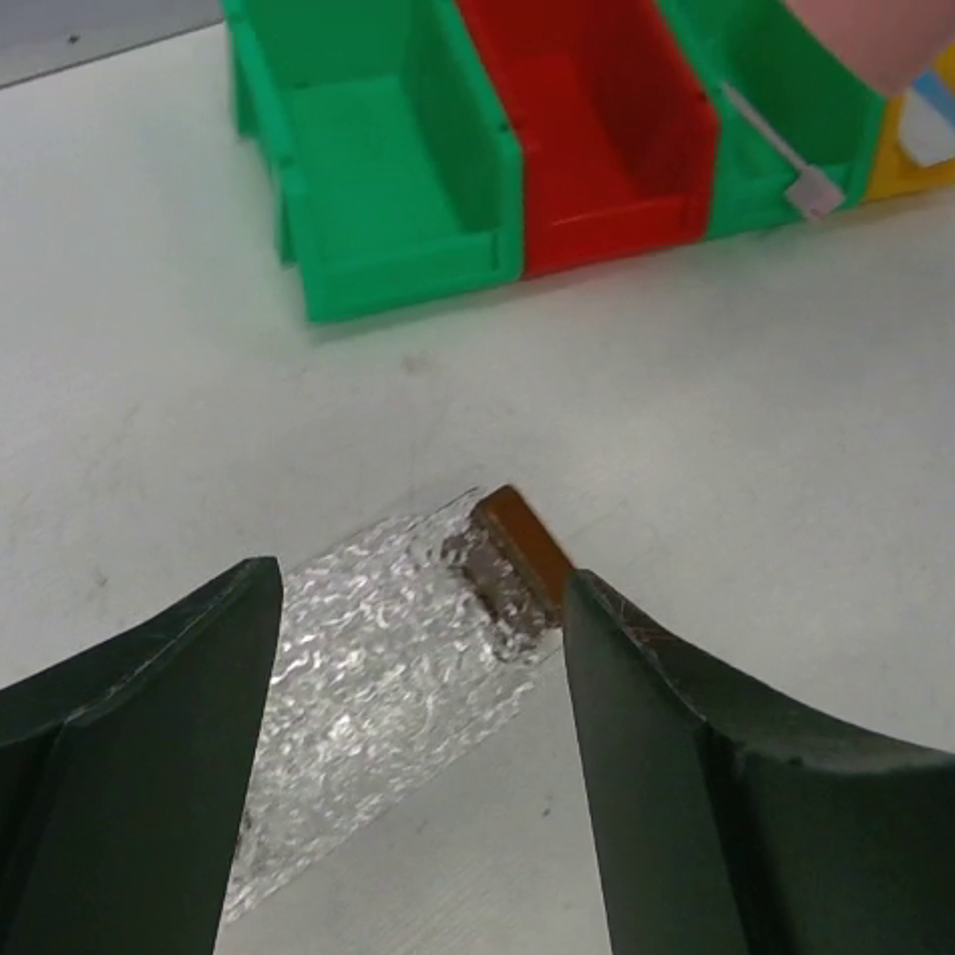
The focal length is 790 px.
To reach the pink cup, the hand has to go right.
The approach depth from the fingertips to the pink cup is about 17 centimeters.
